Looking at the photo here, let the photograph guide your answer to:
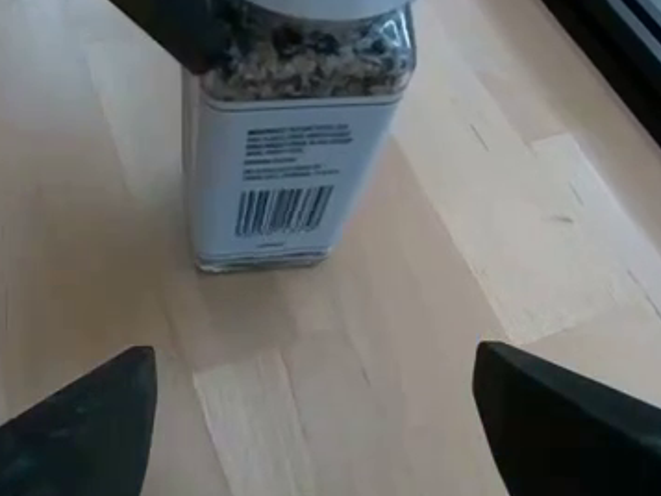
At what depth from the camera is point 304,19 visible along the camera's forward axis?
0.11m

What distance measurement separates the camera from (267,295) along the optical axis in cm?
17.7

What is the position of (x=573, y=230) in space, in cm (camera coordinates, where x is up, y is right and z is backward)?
(0.6, 8.1, -21.5)

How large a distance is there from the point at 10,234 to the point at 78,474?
0.403ft

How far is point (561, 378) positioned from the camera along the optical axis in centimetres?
9.5

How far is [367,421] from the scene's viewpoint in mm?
165

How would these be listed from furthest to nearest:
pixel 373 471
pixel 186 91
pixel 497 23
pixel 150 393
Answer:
pixel 497 23 > pixel 373 471 > pixel 186 91 > pixel 150 393

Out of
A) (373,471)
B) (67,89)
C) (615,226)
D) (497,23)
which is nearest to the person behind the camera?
(373,471)

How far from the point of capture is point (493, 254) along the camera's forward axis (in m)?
0.20

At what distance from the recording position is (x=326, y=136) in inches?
4.96

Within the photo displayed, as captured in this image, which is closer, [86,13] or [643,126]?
[86,13]

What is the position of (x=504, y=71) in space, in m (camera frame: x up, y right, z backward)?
(0.068, 0.066, -0.248)

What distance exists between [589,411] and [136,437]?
0.213 feet

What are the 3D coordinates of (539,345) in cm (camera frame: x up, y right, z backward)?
(-3.0, 6.2, -19.0)

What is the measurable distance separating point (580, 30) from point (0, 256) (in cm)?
23.9

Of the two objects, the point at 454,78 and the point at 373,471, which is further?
the point at 454,78

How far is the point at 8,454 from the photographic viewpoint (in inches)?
2.43

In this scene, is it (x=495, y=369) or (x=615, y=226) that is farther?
(x=615, y=226)

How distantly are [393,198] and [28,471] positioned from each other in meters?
0.16

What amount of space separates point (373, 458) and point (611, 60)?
0.620 feet

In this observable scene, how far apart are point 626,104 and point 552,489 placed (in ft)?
0.68

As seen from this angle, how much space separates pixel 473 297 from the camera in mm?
193

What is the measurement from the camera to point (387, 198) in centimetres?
20.5
